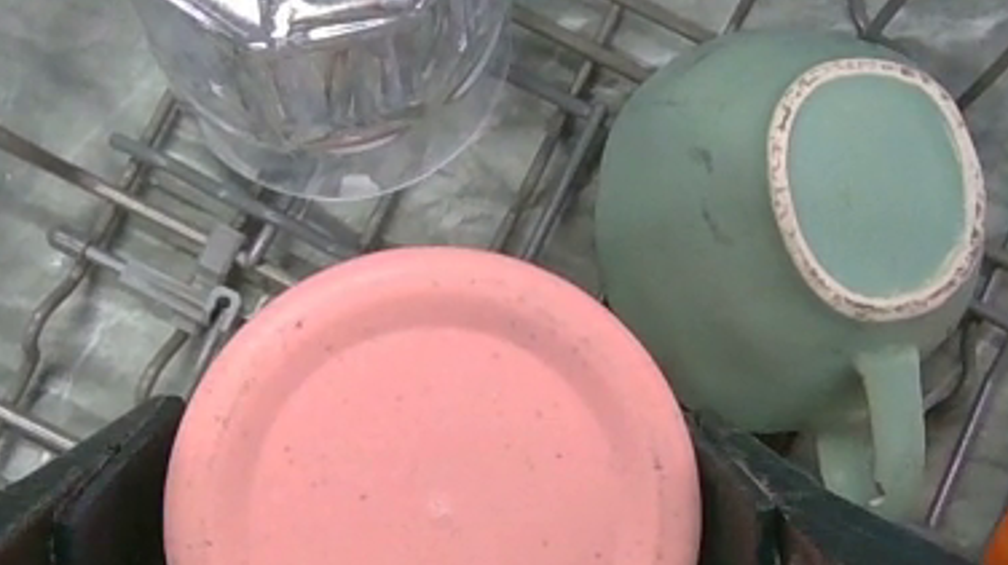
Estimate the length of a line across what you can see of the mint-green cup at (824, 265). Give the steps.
True span ≈ 8.2 cm
Endpoints: (595, 209), (967, 300)
Apparent span = sqrt((967 - 595)^2 + (300 - 209)^2) = 383 px
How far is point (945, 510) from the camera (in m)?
0.263
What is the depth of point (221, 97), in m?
0.191
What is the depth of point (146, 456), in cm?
11.9
